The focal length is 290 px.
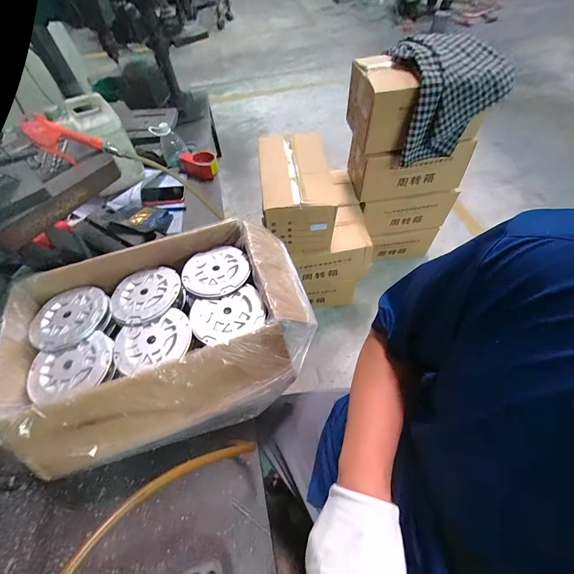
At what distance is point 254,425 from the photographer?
1.975 feet

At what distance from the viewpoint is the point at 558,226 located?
0.646 ft

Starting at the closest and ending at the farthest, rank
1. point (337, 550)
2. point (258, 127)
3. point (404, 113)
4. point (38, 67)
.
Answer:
point (337, 550) → point (404, 113) → point (38, 67) → point (258, 127)

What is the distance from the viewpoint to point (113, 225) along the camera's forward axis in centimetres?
79.1

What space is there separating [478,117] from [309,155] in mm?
603

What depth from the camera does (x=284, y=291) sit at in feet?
1.801

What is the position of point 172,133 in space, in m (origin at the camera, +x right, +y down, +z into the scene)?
(-0.444, -0.595, 1.122)

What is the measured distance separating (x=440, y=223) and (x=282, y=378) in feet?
4.222

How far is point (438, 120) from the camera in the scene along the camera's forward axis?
929 mm

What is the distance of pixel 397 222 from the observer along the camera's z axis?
1.365 metres

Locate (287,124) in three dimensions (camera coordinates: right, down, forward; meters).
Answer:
(0.008, -1.350, 2.415)

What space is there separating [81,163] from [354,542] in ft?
2.555

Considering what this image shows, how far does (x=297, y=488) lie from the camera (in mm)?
542

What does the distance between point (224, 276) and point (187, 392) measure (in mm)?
224

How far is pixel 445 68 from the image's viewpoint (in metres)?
0.847

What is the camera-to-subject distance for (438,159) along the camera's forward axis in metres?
1.089

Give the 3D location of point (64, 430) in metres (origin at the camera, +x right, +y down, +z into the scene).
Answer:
(-0.332, 0.214, 0.432)

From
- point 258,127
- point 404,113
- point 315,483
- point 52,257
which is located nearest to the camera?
point 315,483

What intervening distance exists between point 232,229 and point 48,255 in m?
0.448

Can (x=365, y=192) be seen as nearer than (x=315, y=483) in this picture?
No

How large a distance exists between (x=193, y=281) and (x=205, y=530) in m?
0.446

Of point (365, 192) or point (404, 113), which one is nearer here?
point (404, 113)
